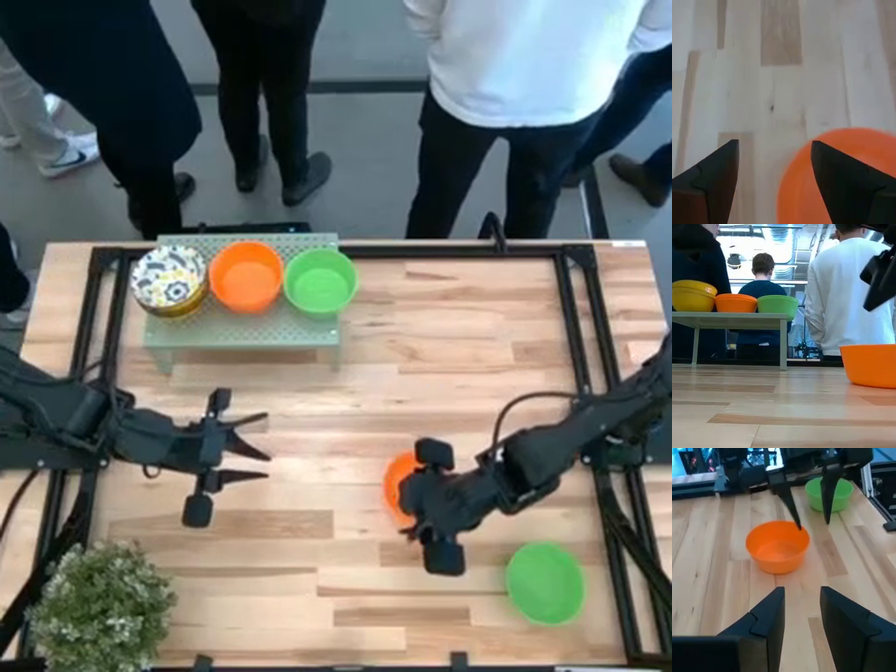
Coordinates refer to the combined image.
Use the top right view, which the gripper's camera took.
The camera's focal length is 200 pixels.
how far in front of the tool tip is the bowl located at x=880, y=153, along the approach
Reply in plain English.
=> The bowl located at x=880, y=153 is 52 millimetres ahead.
Give the vertical distance between the gripper's pointing direction and the bowl located at x=880, y=153 in the hand-mounted camera view. Reply in plain English.
=> A correction of 35 millimetres down.
How far is the bowl located at x=880, y=153 laterally from where the fingertips are? Reply in plain English.
=> My estimate is 94 millimetres to the right.
